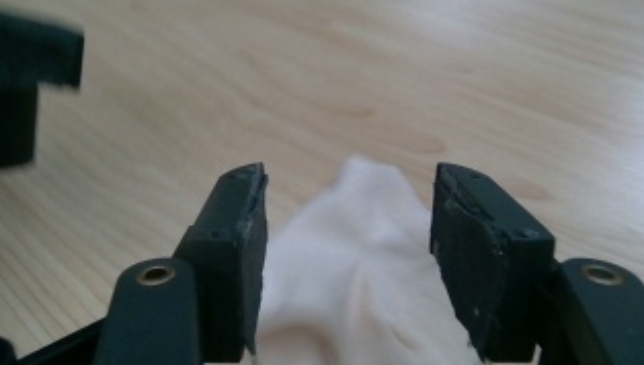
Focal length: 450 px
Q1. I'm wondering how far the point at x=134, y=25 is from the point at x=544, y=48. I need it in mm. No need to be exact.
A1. 267 mm.

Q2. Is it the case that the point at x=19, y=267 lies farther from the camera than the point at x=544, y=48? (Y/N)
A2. N.

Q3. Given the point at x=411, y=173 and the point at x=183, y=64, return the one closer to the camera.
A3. The point at x=411, y=173.

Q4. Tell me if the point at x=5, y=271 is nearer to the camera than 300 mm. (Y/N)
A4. Y.

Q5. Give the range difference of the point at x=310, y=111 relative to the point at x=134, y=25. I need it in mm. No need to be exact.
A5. -71 mm.

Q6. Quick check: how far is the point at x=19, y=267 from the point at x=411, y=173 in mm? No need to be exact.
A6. 170 mm.

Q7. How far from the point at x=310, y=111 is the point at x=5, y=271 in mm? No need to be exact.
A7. 154 mm.

